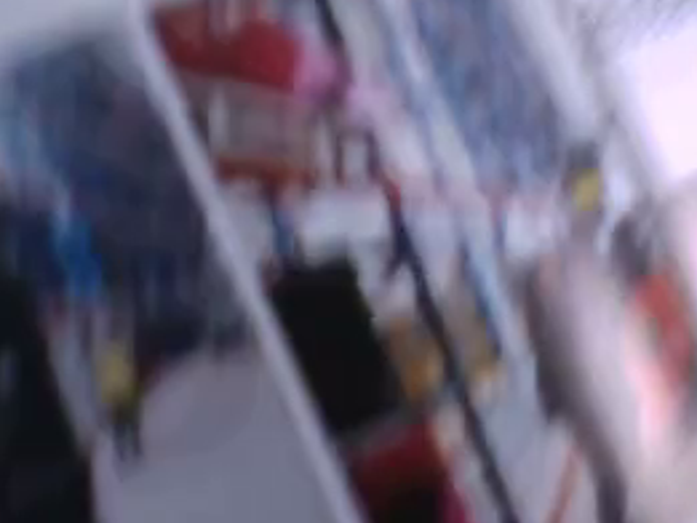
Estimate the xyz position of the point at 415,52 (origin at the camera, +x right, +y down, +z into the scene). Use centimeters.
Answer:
(0.9, -2.8, 21.0)

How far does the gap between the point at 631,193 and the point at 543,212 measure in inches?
0.64

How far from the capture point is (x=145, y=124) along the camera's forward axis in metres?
0.187

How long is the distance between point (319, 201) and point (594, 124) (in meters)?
0.047

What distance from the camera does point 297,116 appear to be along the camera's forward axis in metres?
0.198

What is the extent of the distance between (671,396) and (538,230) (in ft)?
0.101

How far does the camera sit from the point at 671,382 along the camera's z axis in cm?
22.4

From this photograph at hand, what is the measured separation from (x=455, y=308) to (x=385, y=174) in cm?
1.9

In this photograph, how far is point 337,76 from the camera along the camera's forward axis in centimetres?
20.3

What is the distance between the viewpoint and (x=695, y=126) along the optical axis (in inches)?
9.23

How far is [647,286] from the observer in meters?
0.225

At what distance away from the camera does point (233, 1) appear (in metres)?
0.196

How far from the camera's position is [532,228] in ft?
0.705

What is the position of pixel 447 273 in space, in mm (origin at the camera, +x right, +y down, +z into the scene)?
(13, 2, 207)

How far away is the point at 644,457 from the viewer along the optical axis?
21.9cm

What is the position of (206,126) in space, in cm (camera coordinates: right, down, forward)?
(-1.7, -1.6, 19.1)
